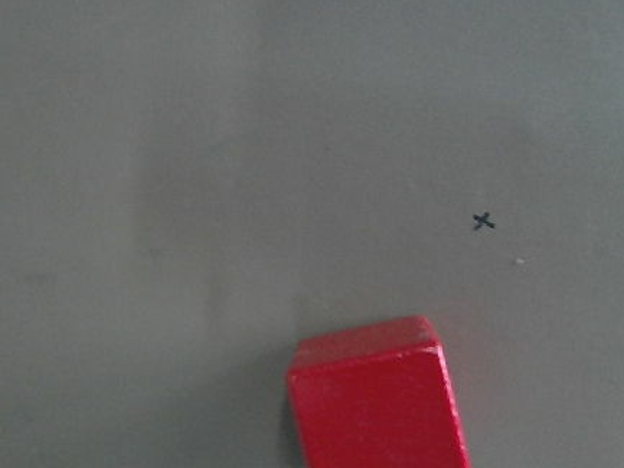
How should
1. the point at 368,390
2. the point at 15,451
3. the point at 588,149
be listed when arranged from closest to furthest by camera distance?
1. the point at 368,390
2. the point at 588,149
3. the point at 15,451

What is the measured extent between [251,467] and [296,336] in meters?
0.055

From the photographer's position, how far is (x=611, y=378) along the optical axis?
0.816ft

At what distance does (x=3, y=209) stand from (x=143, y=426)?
0.103 metres

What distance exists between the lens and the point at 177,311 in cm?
25.9

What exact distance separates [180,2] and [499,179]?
0.451 feet

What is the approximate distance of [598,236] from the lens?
246 mm

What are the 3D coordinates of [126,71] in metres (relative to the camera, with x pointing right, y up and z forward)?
(-0.072, 0.063, 0.255)

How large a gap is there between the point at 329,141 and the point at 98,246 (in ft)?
0.325

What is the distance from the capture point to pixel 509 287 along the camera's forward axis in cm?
25.0

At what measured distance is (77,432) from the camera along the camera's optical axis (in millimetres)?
264

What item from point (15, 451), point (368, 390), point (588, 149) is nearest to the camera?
point (368, 390)

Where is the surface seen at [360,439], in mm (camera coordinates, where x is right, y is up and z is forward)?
(15, -63, 205)

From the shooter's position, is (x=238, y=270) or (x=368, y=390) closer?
(x=368, y=390)

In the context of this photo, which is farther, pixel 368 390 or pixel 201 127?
pixel 201 127

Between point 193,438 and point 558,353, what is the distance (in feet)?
0.467

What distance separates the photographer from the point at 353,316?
0.254 metres

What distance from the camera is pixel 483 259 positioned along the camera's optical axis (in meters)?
0.250

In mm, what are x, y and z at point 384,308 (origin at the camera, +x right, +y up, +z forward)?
(27, -28, 253)

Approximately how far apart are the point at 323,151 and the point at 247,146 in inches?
1.15

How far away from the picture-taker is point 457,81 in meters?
0.246

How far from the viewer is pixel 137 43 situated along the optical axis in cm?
25.4

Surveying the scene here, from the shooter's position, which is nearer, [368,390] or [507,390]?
[368,390]
